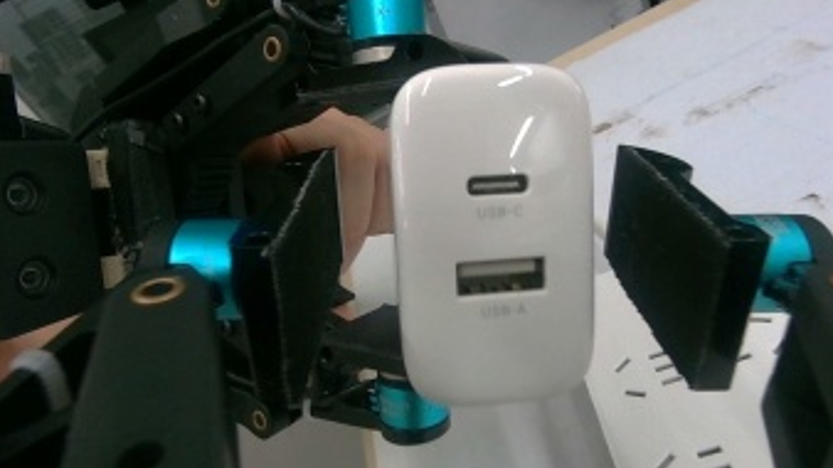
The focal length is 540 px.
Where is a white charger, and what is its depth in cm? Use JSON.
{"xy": [489, 121], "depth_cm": 7.7}
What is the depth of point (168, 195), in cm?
13.8
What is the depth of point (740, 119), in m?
0.35
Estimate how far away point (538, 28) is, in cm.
183.0
